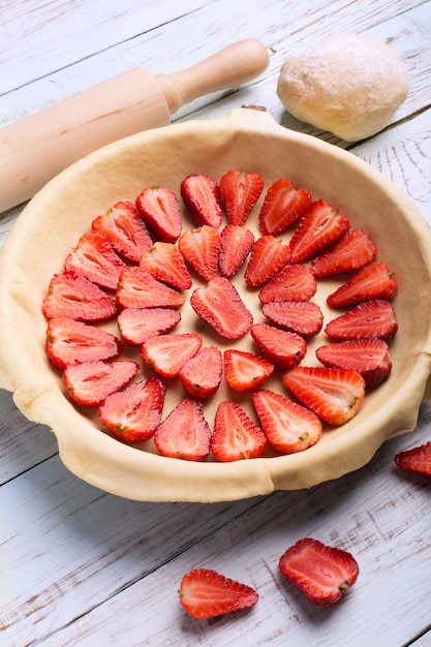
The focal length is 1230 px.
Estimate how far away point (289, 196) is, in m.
0.759
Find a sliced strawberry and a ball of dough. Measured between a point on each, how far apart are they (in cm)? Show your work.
Sliced strawberry: at (318, 571), depth ≈ 66.6 cm
Ball of dough: at (344, 85), depth ≈ 79.9 cm
Gap in the image plane ≈ 29.0 cm
Depth gap = 79.9 − 66.6 = 13.3 cm
Total distance = √(gap in the image plane² + depth gap²) = √(29.0² + 13.3²) = 31.9 cm
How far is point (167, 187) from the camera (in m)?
0.777
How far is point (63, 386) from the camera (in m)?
0.695
